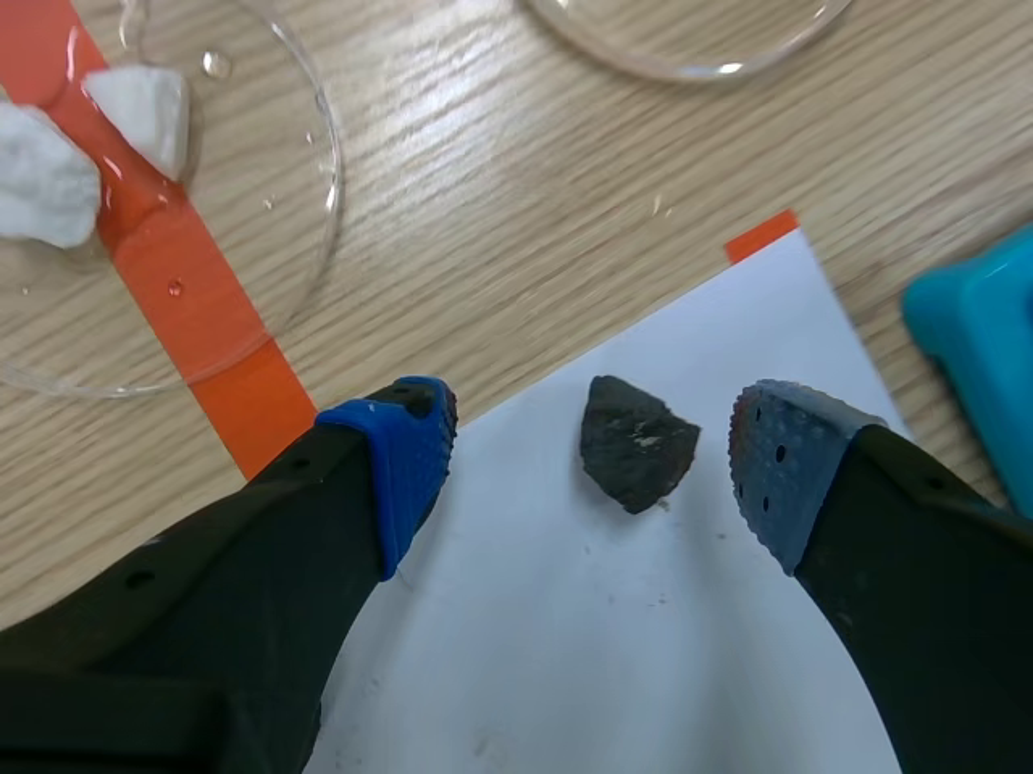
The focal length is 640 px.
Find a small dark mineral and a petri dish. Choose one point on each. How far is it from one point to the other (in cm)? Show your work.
Small dark mineral: at (638, 441), depth ≈ 12.8 cm
Petri dish: at (292, 242), depth ≈ 13.5 cm
Offset across the image ≈ 8.4 cm
Depth offset = 13.5 - 12.8 = 0.7 cm
Distance = √(offset across the image² + depth offset²) = √(8.4² + 0.7²) = 8.4 cm
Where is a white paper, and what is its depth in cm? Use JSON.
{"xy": [646, 679], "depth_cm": 14.4}
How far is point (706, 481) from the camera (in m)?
0.146
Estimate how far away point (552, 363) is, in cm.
14.2
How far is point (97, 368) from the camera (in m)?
0.130
